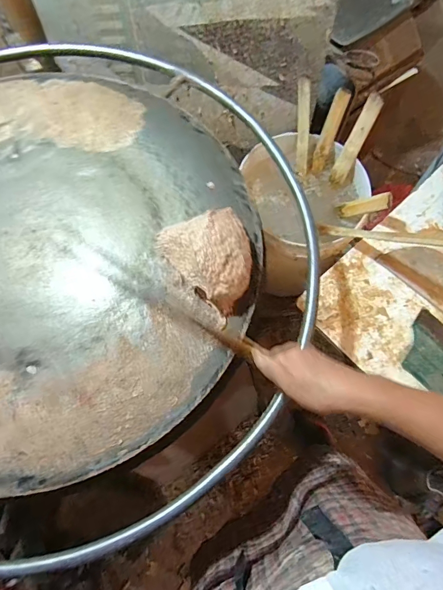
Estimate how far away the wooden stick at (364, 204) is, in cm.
80.0
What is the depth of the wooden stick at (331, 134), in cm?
84.7
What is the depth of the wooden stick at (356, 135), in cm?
83.1
